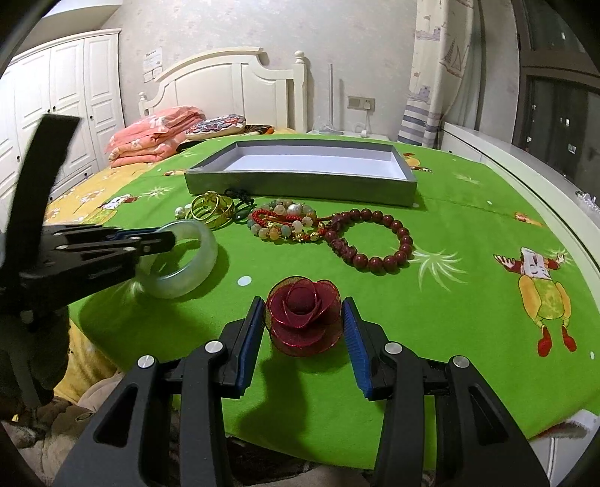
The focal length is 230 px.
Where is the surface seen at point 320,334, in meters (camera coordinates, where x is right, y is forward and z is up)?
(0.009, 0.101, -0.040)

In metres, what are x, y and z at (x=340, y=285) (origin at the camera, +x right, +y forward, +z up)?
(0.028, 0.163, -0.027)

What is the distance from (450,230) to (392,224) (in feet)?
0.232

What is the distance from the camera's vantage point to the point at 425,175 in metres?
0.328

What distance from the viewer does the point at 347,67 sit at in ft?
3.573

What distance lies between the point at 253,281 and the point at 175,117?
63.11 inches

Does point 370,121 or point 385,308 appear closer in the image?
point 385,308

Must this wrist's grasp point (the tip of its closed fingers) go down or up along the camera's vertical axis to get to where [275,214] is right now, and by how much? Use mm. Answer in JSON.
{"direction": "up", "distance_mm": 69}

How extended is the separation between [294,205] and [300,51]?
1437 millimetres

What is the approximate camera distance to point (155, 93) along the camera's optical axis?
4.639ft

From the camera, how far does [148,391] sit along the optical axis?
4.8cm

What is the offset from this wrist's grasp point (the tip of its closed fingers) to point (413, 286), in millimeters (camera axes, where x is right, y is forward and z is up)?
(82, 27, 8)

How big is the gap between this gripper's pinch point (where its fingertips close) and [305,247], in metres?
0.077

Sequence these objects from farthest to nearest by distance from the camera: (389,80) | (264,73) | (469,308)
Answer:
(264,73) > (389,80) > (469,308)

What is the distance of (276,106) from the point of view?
1330 millimetres

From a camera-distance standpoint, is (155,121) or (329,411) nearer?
(329,411)

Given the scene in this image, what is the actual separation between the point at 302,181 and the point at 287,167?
0.110 meters

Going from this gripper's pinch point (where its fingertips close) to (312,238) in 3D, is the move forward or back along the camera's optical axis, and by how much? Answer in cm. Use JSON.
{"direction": "forward", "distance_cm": 6.8}

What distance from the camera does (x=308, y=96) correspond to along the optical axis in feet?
4.173

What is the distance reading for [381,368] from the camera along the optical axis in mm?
67

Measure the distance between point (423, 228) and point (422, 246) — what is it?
0.033m

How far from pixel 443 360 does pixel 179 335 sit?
0.168 meters

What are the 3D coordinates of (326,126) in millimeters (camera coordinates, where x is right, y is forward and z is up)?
(161, 1356, 785)

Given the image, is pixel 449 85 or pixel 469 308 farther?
pixel 449 85

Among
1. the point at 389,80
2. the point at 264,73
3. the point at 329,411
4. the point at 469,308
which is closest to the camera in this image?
the point at 329,411

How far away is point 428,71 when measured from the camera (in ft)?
2.468

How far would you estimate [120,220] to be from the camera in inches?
10.13
